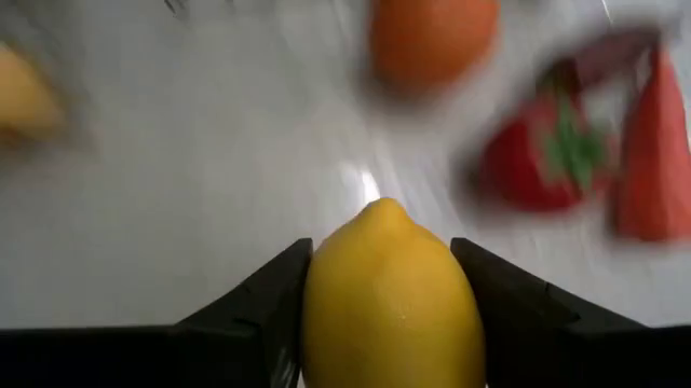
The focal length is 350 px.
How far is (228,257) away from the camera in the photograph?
20.5 cm

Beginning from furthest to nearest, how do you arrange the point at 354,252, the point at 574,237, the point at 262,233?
the point at 574,237 → the point at 262,233 → the point at 354,252

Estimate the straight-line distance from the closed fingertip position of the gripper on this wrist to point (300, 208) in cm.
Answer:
11.6

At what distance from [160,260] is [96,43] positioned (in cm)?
14.4

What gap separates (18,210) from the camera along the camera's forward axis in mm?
194

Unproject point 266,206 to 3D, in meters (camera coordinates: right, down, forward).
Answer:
(-0.051, 0.006, 0.214)

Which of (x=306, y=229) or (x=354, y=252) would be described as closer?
(x=354, y=252)

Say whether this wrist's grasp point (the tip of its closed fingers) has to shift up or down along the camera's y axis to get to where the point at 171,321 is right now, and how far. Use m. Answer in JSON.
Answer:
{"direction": "down", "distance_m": 0.052}

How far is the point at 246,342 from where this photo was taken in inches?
2.27

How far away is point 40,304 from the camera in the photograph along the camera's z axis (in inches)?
7.37

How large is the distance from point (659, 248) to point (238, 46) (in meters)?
0.323

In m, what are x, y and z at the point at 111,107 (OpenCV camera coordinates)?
(-0.145, -0.054, 0.213)

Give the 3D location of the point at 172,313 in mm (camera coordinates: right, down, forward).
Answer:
(-99, 66, 195)

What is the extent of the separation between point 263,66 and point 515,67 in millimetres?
181

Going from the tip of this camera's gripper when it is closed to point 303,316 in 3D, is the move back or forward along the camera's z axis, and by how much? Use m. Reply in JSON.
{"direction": "back", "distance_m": 0.024}

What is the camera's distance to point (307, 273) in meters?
0.092

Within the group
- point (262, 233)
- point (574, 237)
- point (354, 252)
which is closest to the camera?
point (354, 252)

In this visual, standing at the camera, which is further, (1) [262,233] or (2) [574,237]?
(2) [574,237]

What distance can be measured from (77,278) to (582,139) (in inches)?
11.13

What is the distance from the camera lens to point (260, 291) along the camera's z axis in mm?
72

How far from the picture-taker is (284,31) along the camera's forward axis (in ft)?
0.782

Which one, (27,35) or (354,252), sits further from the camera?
(27,35)

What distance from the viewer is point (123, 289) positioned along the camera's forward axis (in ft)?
0.638

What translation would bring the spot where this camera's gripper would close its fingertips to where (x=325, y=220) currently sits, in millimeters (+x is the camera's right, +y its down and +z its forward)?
(-25, -3, 108)

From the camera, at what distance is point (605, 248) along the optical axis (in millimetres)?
240

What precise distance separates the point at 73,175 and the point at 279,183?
0.118 m

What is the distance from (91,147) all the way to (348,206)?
0.157 metres
